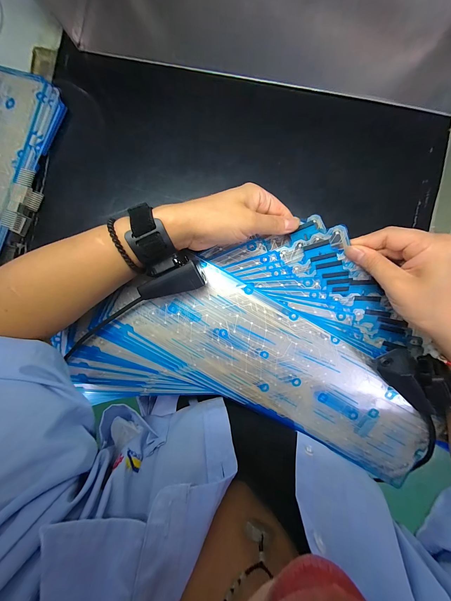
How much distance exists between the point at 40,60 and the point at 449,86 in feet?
1.663

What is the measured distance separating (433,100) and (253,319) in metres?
0.328

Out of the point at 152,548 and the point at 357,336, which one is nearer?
the point at 152,548

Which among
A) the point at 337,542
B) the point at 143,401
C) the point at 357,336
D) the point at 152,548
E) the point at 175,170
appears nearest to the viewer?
the point at 152,548

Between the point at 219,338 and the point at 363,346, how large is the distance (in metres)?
0.165

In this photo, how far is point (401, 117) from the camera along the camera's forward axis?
0.263 m

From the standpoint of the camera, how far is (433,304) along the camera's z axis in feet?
0.596

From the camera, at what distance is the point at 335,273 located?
0.247 metres

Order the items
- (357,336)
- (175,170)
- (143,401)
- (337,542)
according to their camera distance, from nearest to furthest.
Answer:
(337,542) < (357,336) < (175,170) < (143,401)

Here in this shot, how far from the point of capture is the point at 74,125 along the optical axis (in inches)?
11.38

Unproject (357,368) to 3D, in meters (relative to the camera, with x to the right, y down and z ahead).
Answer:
(0.151, 0.078, 0.259)

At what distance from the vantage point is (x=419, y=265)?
188 mm

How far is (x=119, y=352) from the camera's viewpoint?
0.279 meters

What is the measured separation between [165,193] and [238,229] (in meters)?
0.130

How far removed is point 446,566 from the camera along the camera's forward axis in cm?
19.0

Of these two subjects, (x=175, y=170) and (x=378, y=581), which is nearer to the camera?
(x=378, y=581)

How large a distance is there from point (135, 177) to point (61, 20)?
194 mm

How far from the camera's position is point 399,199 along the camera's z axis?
10.39 inches

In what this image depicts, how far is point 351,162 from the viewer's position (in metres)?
0.269

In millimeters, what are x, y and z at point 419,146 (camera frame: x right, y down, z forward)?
(226, -179, 263)

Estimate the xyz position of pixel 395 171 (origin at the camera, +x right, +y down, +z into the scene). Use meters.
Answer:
(0.198, -0.150, 0.264)

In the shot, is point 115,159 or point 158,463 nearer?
point 158,463

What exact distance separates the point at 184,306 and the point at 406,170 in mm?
305
